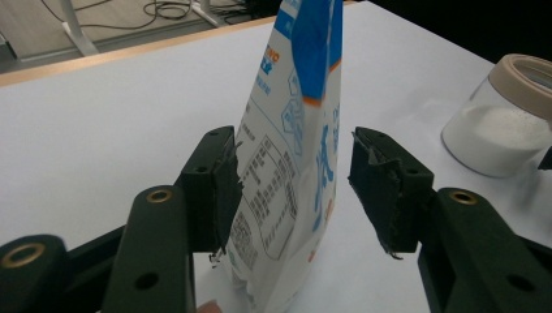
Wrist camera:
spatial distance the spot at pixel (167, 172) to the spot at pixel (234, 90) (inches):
5
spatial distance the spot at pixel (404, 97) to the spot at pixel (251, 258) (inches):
12
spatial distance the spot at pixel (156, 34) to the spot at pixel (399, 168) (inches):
72
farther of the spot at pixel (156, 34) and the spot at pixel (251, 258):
spot at pixel (156, 34)
